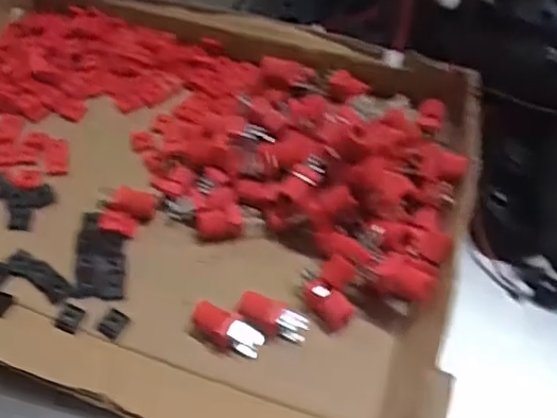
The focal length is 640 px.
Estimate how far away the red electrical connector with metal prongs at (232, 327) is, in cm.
30.9
